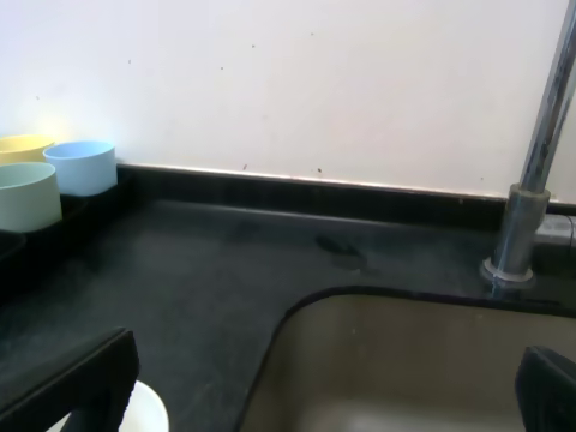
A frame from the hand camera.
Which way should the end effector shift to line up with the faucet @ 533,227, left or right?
right

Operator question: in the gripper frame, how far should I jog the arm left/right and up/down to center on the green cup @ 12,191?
left by 30.8 centimetres / down by 7.7 centimetres

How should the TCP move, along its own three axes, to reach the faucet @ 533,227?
right by 19.3 centimetres / down by 10.8 centimetres / forward by 26.2 centimetres

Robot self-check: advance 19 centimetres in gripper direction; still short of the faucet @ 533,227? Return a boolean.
true

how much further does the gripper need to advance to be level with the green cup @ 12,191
26.8 centimetres

